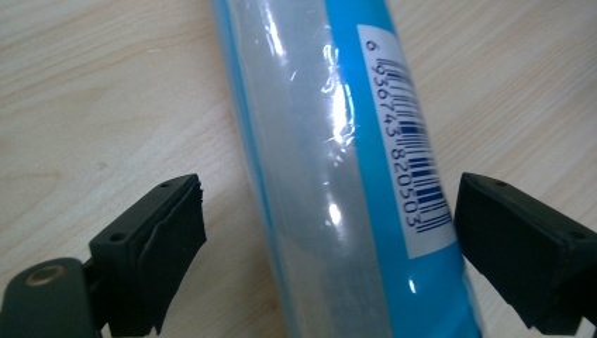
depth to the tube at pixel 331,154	7.5 cm
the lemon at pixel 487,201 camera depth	no lemon visible
